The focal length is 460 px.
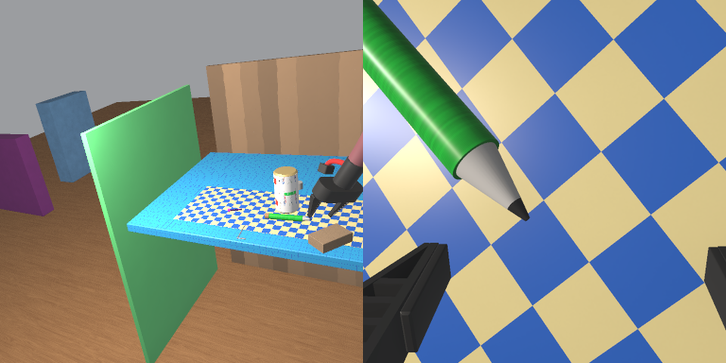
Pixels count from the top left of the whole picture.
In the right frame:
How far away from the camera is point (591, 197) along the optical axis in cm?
12.8

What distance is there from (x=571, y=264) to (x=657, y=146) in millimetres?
41

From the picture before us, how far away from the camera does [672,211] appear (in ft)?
0.392

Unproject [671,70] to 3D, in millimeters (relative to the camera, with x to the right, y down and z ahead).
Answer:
(34, -30, 120)

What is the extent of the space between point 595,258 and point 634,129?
0.037m

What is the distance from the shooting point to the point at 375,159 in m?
0.156

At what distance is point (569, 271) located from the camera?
0.427 feet

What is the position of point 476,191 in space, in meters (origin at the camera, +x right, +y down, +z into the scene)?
(-0.021, 0.003, 0.141)

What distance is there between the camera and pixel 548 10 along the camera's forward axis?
0.436 feet

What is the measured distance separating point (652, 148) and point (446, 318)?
0.272 feet

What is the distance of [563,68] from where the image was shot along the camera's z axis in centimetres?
13.1

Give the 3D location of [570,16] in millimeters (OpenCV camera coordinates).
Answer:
(8, -47, 130)

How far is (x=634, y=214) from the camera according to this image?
0.404 feet

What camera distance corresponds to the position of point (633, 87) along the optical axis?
0.405ft

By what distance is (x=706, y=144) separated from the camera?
11.6 centimetres
